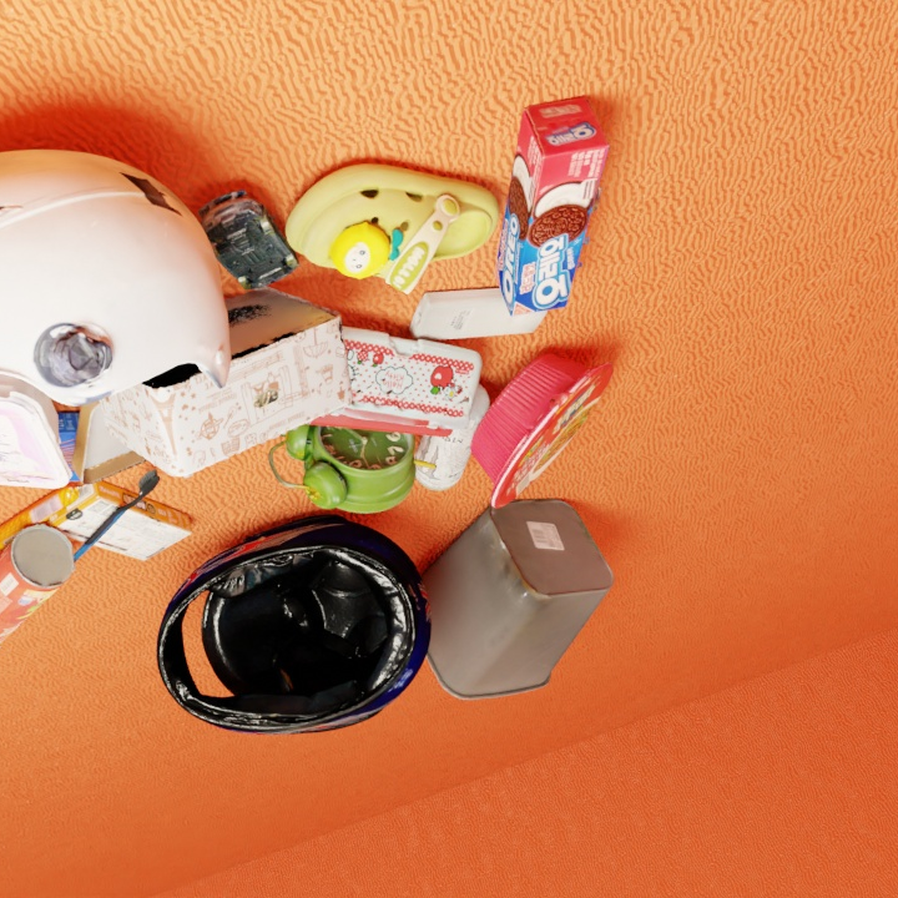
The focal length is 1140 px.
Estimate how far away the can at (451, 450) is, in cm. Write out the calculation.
Edge pixels: (480, 384), (431, 491)
Real size: about 12.7 cm
Size in pixels = sqrt((480 - 431)^2 + (491 - 384)^2) = 118 px
Distance from the camera = focal length * real size / size in pixels = 1140 * 12.7 / 118 = 122.7 cm
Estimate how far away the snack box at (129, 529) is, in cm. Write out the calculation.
Edge pixels: (69, 506), (188, 536)
Real size: about 13.1 cm
Size in pixels = sqrt((188 - 69)^2 + (536 - 506)^2) = 123 px
Distance from the camera = focal length * real size / size in pixels = 1140 * 13.1 / 123 = 121.4 cm
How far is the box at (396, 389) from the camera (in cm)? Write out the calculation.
Edge pixels: (341, 338), (482, 364)
Real size: about 13.6 cm
Size in pixels = sqrt((482 - 341)^2 + (364 - 338)^2) = 143 px
Distance from the camera = focal length * real size / size in pixels = 1140 * 13.6 / 143 = 108.4 cm
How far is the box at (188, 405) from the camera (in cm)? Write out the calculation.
Edge pixels: (74, 458), (344, 342)
Real size: about 24.8 cm
Size in pixels = sqrt((344 - 74)^2 + (458 - 342)^2) = 294 px
Distance from the camera = focal length * real size / size in pixels = 1140 * 24.8 / 294 = 96.2 cm
